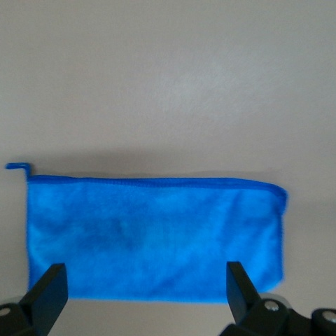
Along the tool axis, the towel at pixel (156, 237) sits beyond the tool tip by 0.132 metres.
